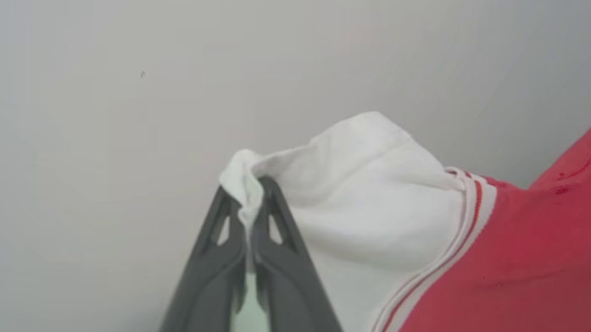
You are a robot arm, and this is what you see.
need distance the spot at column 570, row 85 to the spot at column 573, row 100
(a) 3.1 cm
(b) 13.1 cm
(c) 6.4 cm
a
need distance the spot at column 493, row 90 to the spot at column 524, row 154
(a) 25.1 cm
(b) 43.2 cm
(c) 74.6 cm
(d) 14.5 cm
d
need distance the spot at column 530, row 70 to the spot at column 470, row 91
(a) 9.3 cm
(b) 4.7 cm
a
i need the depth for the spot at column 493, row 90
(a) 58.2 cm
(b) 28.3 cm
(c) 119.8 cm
a
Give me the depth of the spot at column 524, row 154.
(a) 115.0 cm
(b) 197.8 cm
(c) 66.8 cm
c
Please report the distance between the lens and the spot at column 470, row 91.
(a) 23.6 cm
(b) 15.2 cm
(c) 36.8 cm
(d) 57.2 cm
d
